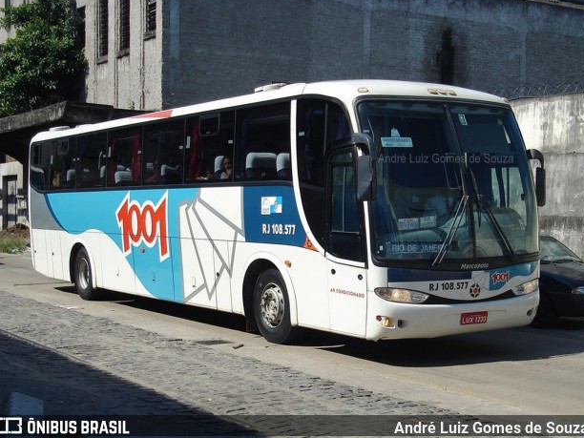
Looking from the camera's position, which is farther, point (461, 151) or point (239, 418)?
point (461, 151)

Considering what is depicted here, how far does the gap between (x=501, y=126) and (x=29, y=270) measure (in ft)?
51.8

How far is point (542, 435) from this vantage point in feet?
23.3

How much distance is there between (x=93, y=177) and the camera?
16755 mm

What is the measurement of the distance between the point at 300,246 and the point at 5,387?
4.29 m

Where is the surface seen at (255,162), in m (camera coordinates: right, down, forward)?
(-0.51, -0.78, 12.15)

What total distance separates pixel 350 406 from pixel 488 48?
29.5 m

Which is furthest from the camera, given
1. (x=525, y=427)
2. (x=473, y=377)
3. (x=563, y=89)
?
(x=563, y=89)

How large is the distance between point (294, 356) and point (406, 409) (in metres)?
3.24

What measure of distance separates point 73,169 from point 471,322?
9.89 m

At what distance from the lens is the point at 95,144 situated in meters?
16.7

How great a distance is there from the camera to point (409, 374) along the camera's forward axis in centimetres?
996

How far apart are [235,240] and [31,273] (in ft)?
38.0

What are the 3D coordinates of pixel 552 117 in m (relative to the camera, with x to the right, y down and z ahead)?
(6.13, -2.37, 20.55)

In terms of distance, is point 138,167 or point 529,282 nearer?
point 529,282

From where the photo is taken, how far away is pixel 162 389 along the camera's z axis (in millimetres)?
8494

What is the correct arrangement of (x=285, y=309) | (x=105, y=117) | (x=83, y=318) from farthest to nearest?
(x=105, y=117), (x=83, y=318), (x=285, y=309)

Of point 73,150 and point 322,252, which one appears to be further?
point 73,150

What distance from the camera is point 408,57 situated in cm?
3384

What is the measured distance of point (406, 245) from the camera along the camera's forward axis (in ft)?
32.9

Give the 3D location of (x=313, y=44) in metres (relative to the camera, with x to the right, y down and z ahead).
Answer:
(0.78, -6.38, 31.95)

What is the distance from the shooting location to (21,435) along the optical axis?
5.71 metres

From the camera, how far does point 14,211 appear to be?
3785 centimetres
